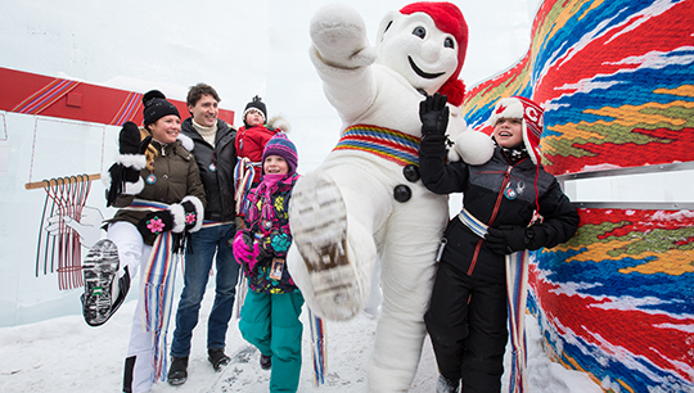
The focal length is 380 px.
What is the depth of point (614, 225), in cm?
135.3
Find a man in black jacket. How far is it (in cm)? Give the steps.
Pixel: (210, 235)
Endpoints: (184, 382), (215, 91)
Span in pixels = √((215 − 184)² + (382 − 91)²) = 293 px
Actual span ≈ 163.1 cm
Depth = focal length × actual span / span in pixels = 380 × 163.1 / 293 = 211.5 cm
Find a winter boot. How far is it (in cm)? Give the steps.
Pixel: (325, 245)
Endpoints: (309, 174), (342, 320)
Span in pixels = √((342 − 309)² + (320 − 174)²) = 150 px
Actual span ≈ 36.2 cm
Depth = focal length × actual span / span in pixels = 380 × 36.2 / 150 = 91.7 cm
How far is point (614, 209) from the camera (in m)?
1.36
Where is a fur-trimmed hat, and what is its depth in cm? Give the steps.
Pixel: (527, 121)
Endpoints: (505, 98), (541, 156)
Span in pixels = √((541 − 505)² + (156 − 98)²) = 68 px
Actual span ≈ 25.5 cm
Depth = focal length × actual span / span in pixels = 380 × 25.5 / 68 = 142.5 cm
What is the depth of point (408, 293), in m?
1.36
